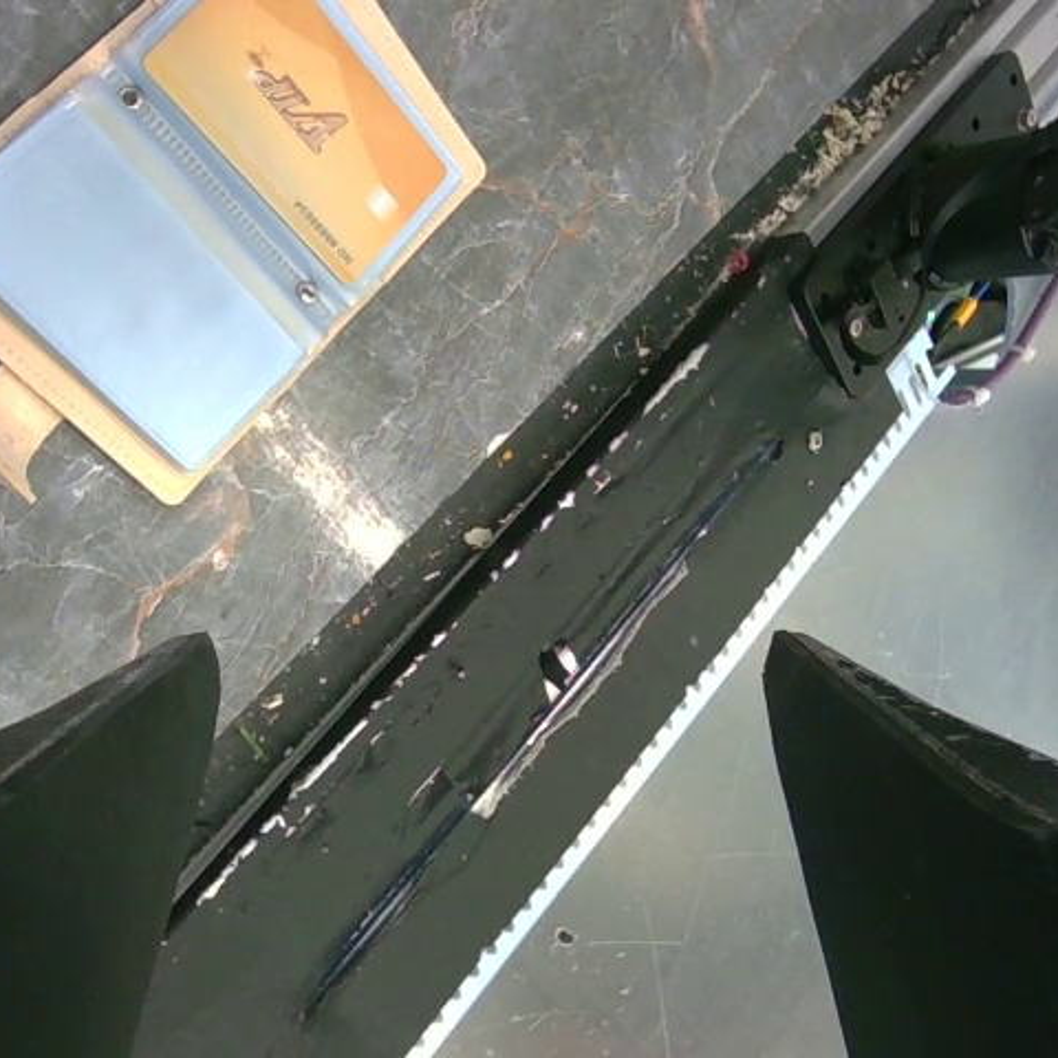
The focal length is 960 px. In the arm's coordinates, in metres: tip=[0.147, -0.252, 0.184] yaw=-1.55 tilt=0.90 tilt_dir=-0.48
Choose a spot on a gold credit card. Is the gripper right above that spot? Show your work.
Gold credit card: pixel (256, 65)
Spot straight below the gripper: (198, 534)
Offset right in the image ~ 0.018 m
Offset up in the image ~ 0.139 m
Image right, in the arm's axes = (cos(yaw), sin(yaw)) = (cos(-1.55), sin(-1.55)) = (0.021, -1.000)
Image up, in the arm's axes = (-sin(yaw), cos(yaw)) = (1.000, 0.021)
Move = offset right * image right + offset up * image up = 0.018 * (0.021, -1.000) + 0.139 * (1.000, 0.021) = (0.139, -0.015) m
New position = tip + move = (0.147, -0.252) + (0.139, -0.015) = (0.286, -0.267) m
Length of the move = sqrt(0.139**2 + (-0.015)**2) = 0.140 m
Lined up (within 0.02 m)? 0.140 >= 0.02, so no
